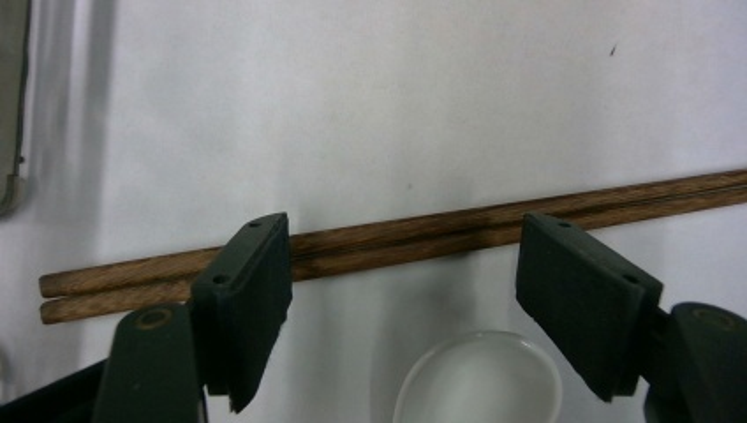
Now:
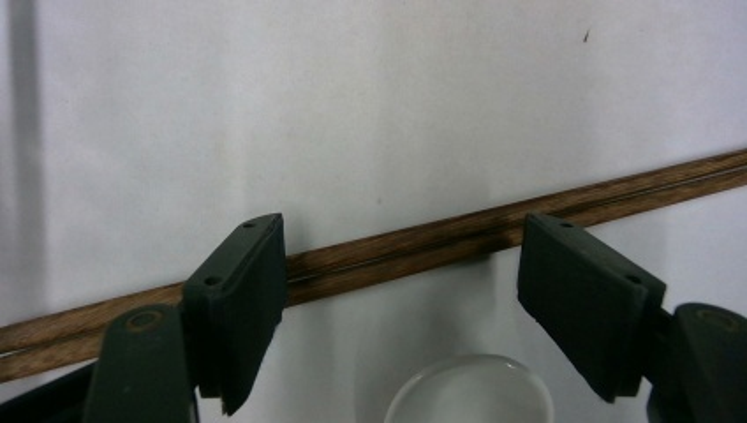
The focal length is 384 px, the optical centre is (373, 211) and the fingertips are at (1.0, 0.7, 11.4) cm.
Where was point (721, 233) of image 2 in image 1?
[730, 244]
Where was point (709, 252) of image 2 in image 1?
[717, 261]
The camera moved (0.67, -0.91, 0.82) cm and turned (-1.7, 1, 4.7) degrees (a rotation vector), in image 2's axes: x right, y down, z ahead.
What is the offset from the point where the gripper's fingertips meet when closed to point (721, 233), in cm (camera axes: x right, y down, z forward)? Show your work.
Match in image 1: (730, 244)
Lens distortion: small
Without the rotation = (730, 244) rotated by (1.7, -1, -4.7) degrees = (718, 204)
Parallax in y = 204 - 233 = -29 px
Pixels from centre = 204 - 211 = -7 px
Depth = (focal length · move down - pixels from centre · move ahead) / parallax = (384 · (-0.91) - (-7) · 0.82) / (-29) = (-349.44 - (-5.74)) / (-29) = -343.7 / (-29) = 11.9 cm
Right of the camera = (x - centre x) · depth / focal length = (721 - 373) · 11.9 / 384 = 10.8 cm
Down from the camera = (y - centre y) · depth / focal length = (233 - 211) · 11.9 / 384 = 0.7 cm
Offset = (right, down, depth) - fingertips = (10.8, 0.7, 11.9) - (1.0, 0.7, 11.4) = (9.8, 0.0, 0.5) cm
Between the fingers? no
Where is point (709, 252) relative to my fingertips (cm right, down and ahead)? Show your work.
Match in image 1: (717, 261)
Lens distortion: small
Without the rotation = (717, 261) rotated by (1.7, -1, -4.7) degrees = (707, 221)
Parallax in y = 221 - 252 = -31 px
Pixels from centre = 221 - 211 = 10 px
Depth = (focal length · move down - pixels from centre · move ahead) / parallax = (384 · (-0.91) - 10 · 0.82) / (-31) = (-349.44 - 8.2) / (-31) = -357.64 / (-31) = 11.5 cm
Right of the camera = (x - centre x) · depth / focal length = (709 - 373) · 11.5 / 384 = 10.1 cm
Down from the camera = (y - centre y) · depth / focal length = (252 - 211) · 11.5 / 384 = 1.2 cm
Offset = (right, down, depth) - fingertips = (10.1, 1.2, 11.5) - (1.0, 0.7, 11.4) = (9.1, 0.5, 0.1) cm
Between the fingers? no
